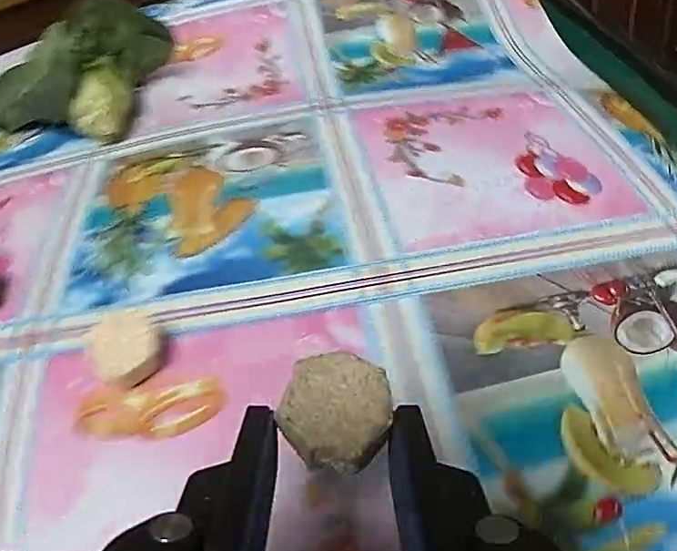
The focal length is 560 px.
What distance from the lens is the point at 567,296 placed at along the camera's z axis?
0.192 m

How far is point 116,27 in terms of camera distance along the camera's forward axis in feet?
0.988

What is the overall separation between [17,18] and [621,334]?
1.212 metres

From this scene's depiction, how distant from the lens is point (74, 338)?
19.7 cm

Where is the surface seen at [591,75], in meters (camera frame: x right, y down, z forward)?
(0.165, -0.130, 0.322)

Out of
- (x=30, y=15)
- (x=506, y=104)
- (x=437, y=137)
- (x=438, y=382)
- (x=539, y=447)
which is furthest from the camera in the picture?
(x=30, y=15)

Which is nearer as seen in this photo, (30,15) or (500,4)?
(500,4)

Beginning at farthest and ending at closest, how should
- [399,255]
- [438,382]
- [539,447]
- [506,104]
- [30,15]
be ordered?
[30,15]
[506,104]
[399,255]
[438,382]
[539,447]

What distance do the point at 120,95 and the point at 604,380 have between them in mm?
288

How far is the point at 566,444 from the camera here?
0.150 m

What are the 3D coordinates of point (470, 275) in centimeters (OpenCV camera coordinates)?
(4.9, 0.0, 20.3)

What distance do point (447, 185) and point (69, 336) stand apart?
0.171 metres

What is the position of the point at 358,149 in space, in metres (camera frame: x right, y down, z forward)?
(0.010, -0.062, 0.271)

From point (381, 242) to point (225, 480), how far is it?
145 millimetres

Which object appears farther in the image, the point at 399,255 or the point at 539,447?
the point at 399,255

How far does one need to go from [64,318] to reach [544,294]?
0.184 m

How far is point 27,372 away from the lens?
185 mm

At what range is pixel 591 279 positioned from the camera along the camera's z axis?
0.642ft

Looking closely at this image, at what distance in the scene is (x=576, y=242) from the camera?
8.32 inches

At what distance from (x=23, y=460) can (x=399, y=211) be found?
0.175 meters

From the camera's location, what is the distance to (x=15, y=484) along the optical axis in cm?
15.2

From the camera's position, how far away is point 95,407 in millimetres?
173
